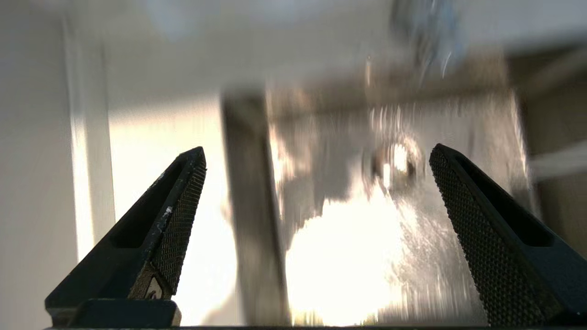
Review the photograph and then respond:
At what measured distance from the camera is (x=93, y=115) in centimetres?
39.1

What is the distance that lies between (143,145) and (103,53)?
0.148 metres

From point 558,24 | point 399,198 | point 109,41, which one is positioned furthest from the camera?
point 399,198

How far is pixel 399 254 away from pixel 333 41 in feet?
1.120

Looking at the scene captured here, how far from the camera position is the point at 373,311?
444 millimetres

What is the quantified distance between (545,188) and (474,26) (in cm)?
21.3

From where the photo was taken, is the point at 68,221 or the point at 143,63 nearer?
the point at 68,221

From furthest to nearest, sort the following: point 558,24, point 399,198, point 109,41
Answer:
1. point 399,198
2. point 109,41
3. point 558,24

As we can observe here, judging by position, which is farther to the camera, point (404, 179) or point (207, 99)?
point (404, 179)

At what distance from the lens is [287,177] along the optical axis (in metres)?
0.528

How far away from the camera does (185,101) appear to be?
404mm

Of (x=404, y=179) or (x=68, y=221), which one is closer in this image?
(x=68, y=221)

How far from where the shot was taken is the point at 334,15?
39.5 centimetres

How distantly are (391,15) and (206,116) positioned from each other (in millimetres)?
275

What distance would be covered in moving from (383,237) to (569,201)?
9.46 inches

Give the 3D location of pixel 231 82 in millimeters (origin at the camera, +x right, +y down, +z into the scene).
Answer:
(-84, -116, 399)

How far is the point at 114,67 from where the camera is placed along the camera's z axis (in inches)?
16.31

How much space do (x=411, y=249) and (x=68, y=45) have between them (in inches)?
22.64

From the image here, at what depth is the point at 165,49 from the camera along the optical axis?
0.410 meters

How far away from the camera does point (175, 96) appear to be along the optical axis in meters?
0.405

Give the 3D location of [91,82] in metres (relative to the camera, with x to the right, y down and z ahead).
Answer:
(-0.273, -0.116, 0.396)

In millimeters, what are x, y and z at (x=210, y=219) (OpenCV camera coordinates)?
(-108, 65, 385)

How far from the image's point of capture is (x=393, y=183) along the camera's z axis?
519 mm
